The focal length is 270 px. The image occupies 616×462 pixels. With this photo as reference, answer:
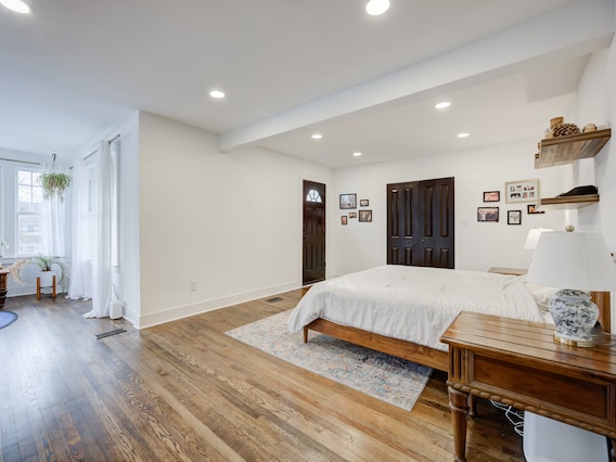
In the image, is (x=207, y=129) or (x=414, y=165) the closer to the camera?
(x=207, y=129)

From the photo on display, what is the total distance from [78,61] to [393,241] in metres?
5.44

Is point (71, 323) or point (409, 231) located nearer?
point (71, 323)

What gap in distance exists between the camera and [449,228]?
5168 millimetres

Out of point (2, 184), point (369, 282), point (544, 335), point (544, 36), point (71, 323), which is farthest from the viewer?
point (2, 184)

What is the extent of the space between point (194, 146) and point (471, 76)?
331 cm

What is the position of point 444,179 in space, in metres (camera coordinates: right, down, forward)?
(2.51, -0.96, 5.22)

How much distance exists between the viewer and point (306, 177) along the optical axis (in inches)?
232

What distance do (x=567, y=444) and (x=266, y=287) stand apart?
409cm

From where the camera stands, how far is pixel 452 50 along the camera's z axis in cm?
222

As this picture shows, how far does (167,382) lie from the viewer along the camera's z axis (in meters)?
2.15

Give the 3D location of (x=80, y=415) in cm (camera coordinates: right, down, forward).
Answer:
(-153, 124, 175)

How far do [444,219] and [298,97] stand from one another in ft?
12.1

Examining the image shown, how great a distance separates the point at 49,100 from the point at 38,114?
2.08 feet

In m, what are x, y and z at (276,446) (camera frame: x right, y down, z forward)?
(-0.19, 1.24, 1.56)

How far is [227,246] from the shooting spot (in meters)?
4.27

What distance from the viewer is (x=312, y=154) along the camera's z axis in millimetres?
5353

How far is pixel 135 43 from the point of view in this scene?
2036 millimetres

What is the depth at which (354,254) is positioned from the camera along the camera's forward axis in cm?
636

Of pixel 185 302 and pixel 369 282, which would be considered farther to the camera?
pixel 185 302

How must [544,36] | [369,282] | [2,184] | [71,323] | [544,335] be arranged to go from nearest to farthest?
[544,335], [544,36], [369,282], [71,323], [2,184]

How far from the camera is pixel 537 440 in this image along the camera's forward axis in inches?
55.6

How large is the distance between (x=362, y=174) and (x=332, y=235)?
1601mm
